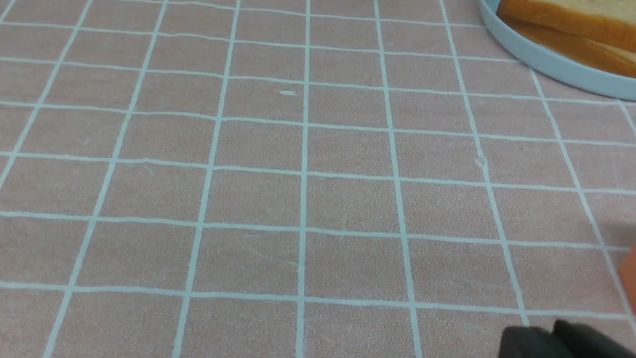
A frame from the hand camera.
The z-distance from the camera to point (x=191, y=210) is 30.3cm.
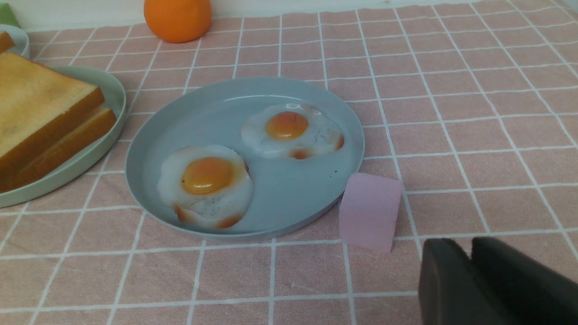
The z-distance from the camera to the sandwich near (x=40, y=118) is 32.1cm.
